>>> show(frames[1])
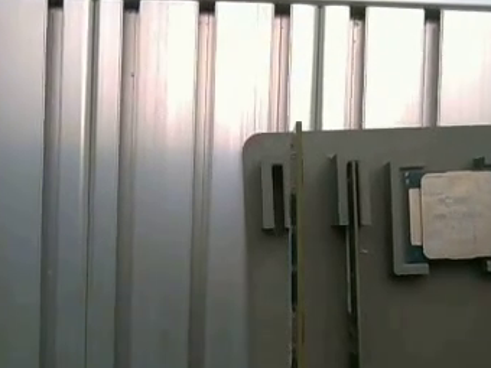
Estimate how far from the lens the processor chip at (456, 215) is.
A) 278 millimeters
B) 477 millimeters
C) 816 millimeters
A)

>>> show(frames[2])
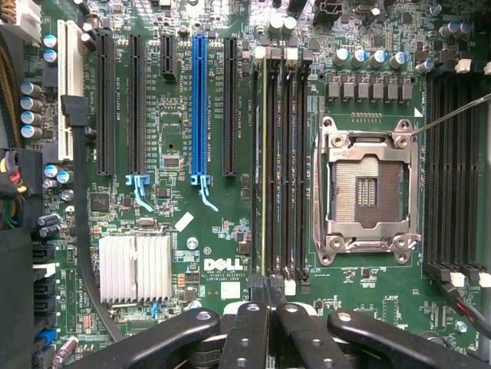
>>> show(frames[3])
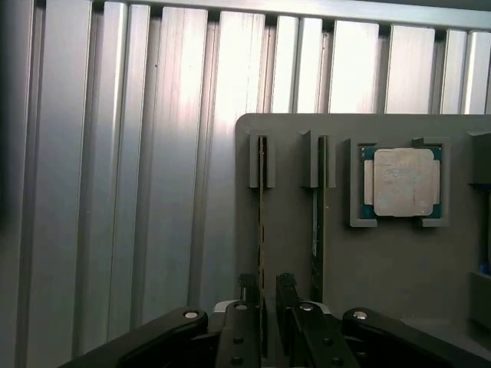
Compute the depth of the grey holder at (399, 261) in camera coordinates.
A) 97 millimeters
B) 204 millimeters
B)

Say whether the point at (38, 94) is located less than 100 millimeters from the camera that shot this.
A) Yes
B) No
B)

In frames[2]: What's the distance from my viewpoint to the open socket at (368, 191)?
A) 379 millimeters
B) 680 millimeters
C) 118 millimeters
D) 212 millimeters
D)

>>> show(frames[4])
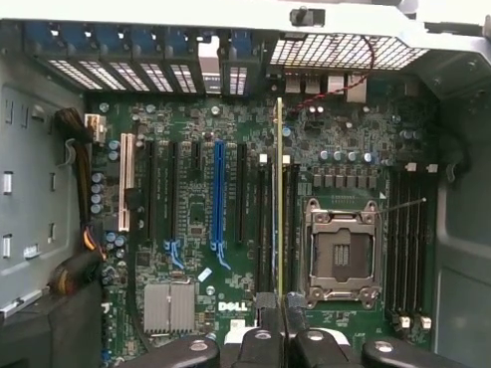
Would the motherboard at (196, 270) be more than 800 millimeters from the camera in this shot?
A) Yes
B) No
B)

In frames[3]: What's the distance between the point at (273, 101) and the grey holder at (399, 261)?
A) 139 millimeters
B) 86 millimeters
A)

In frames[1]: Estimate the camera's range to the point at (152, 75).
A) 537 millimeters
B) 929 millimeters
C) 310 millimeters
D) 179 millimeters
C)

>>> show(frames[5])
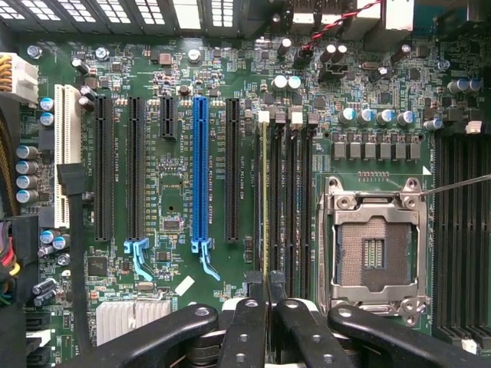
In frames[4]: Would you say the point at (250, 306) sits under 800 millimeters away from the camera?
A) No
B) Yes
B)

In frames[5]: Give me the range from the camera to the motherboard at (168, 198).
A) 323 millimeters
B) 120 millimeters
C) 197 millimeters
C)

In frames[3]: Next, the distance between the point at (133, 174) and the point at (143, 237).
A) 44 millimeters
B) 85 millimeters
A)

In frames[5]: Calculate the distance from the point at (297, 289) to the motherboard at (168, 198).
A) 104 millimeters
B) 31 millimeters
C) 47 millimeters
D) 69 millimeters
A)

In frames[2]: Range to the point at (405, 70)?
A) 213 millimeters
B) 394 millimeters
A)

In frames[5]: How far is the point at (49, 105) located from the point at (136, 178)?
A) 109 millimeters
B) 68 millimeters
B)

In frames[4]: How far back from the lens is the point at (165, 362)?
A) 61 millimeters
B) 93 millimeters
B)

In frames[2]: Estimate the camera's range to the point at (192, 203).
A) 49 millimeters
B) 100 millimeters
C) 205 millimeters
C)

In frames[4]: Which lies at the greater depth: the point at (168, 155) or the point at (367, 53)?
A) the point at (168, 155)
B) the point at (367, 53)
A)

